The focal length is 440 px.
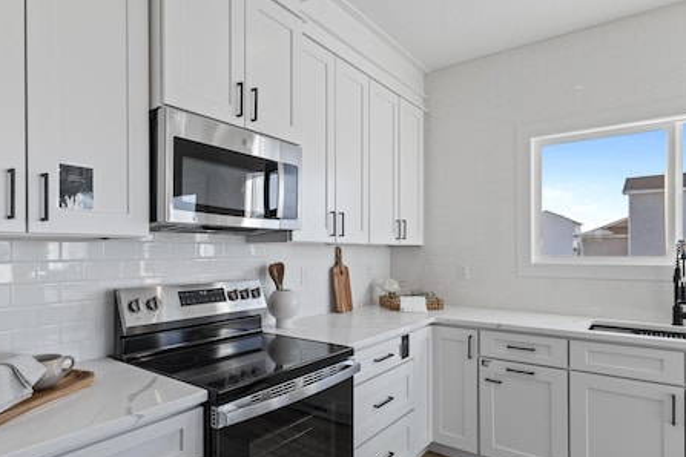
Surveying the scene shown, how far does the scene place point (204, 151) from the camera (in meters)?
1.67

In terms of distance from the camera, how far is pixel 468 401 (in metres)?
2.74

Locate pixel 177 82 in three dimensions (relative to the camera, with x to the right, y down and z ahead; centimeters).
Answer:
(-60, -53, 158)

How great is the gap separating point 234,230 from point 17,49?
988 millimetres

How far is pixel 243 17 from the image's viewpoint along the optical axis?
1.86 metres

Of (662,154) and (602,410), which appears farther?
(662,154)

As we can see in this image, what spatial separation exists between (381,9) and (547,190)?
5.46ft

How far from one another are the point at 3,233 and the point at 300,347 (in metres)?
1.18

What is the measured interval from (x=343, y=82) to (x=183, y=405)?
6.73ft

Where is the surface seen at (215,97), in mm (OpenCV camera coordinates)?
(-504, -512, 1728)

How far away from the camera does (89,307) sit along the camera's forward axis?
160 centimetres

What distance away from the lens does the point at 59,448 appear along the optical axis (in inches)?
36.6

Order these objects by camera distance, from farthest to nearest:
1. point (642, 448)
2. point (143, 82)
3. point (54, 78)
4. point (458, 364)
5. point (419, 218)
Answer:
point (419, 218) → point (458, 364) → point (642, 448) → point (143, 82) → point (54, 78)

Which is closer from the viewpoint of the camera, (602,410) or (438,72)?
(602,410)

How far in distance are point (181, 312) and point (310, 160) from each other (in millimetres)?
1048

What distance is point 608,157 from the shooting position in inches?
122

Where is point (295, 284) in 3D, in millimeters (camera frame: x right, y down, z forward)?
(-295, 341, 2650)

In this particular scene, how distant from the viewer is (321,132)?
97.7 inches

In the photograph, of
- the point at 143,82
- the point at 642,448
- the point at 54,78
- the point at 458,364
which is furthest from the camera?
the point at 458,364

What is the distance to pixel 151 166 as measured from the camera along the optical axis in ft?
5.07

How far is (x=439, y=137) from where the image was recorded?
11.8 ft

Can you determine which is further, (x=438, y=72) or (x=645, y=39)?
(x=438, y=72)

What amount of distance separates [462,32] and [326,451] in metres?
2.66
